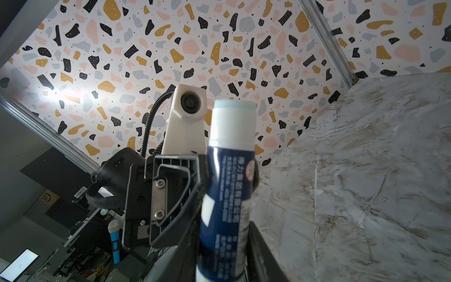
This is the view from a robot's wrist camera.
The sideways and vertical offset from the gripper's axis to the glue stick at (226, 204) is 0.3 cm right and 2.9 cm up.
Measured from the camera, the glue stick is 7.4 cm away.
